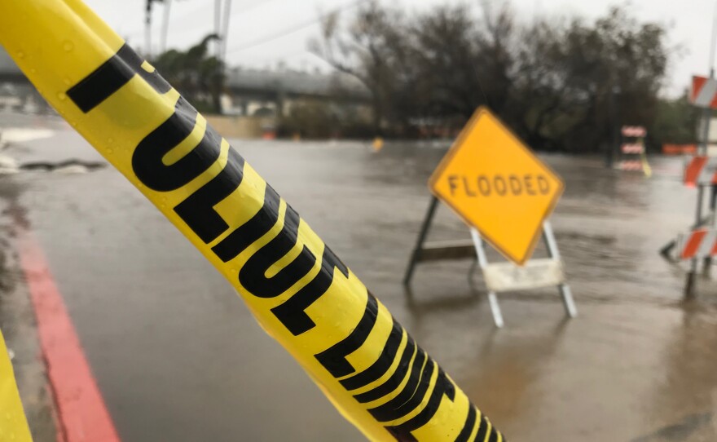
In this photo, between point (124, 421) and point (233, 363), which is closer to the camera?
point (124, 421)

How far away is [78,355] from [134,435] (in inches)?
43.5

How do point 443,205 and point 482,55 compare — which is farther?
point 482,55

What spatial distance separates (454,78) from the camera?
3744cm

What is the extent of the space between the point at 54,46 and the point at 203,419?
224cm

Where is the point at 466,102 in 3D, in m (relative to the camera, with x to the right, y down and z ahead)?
(7.18, -7.89, 37.72)

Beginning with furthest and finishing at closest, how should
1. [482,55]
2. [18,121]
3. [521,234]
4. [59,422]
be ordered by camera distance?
[482,55]
[18,121]
[521,234]
[59,422]

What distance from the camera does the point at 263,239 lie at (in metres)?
1.50

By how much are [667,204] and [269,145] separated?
23.7 metres

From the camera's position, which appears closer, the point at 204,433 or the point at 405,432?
the point at 405,432

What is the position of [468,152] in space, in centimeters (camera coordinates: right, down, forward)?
(93, -58, 480)

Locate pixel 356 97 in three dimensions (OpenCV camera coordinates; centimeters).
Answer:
(-17, -1006, 4619)

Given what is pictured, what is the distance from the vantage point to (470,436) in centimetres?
203

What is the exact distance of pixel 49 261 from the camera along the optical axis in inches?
226

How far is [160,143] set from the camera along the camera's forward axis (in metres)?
1.35

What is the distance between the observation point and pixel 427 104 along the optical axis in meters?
39.4

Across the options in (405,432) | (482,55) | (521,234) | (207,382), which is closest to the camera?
(405,432)

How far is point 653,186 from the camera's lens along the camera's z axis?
15.7m

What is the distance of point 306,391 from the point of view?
3.32 metres

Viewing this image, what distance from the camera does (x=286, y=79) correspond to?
1850 inches

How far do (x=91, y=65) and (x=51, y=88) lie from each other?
108 mm

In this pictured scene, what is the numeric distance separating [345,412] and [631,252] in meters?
6.38

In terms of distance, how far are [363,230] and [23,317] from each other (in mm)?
4704
